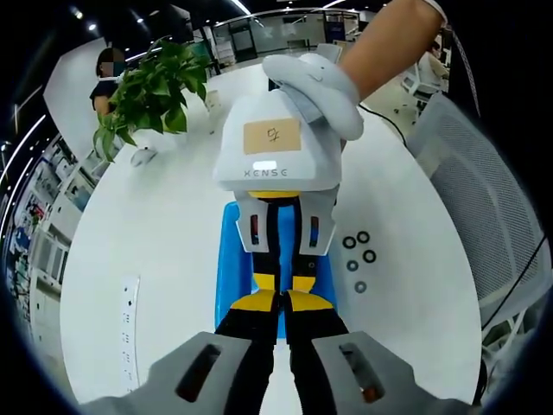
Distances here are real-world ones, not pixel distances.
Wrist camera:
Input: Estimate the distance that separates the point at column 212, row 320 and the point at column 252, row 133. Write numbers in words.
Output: twenty-three centimetres
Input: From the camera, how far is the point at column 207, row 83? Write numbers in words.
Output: one hundred five centimetres
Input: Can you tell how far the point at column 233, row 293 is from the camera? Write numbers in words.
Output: twenty centimetres
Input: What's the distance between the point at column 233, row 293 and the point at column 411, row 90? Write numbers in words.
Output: two hundred twenty-four centimetres
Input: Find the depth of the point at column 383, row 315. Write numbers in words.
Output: seventeen centimetres
